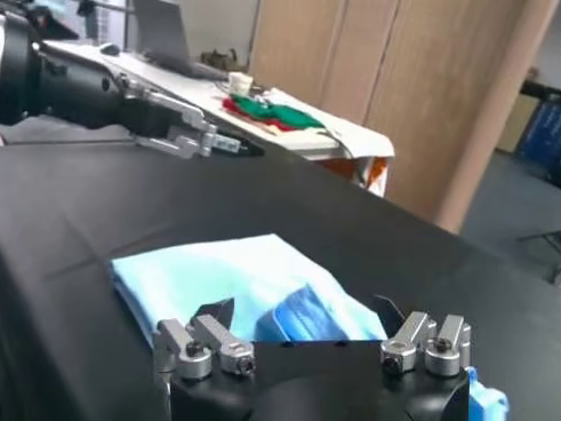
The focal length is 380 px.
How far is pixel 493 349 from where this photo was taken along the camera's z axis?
370mm

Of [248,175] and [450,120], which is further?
[450,120]

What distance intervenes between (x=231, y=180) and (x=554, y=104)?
21.871 feet

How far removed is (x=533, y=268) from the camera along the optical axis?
2568 millimetres

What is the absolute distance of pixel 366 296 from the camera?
409 mm

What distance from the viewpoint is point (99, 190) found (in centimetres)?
50.2

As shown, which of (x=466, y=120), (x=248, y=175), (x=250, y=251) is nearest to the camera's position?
(x=250, y=251)

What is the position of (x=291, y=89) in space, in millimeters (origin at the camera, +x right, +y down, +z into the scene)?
(75, -786, 2466)

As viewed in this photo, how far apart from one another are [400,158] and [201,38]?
10.730ft

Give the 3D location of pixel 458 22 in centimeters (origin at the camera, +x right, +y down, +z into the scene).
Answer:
(79.2, -83.4, 165.3)

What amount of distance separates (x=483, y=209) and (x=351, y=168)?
2.693 metres

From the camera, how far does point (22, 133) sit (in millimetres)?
623

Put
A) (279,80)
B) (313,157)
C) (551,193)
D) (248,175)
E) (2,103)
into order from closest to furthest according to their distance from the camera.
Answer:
(2,103)
(248,175)
(313,157)
(279,80)
(551,193)

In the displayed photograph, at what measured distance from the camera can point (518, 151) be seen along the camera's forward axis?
19.825 feet

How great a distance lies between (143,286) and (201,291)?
0.050m

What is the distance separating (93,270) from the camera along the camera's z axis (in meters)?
0.358

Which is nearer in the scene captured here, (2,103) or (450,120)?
(2,103)

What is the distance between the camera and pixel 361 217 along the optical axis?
1.960 feet

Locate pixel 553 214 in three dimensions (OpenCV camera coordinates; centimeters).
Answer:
(283.3, 4.1, 380.8)

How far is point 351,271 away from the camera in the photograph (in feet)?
1.474

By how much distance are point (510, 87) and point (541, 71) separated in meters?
5.737

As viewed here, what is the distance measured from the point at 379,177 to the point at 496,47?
0.910 m

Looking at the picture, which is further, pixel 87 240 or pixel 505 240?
pixel 505 240
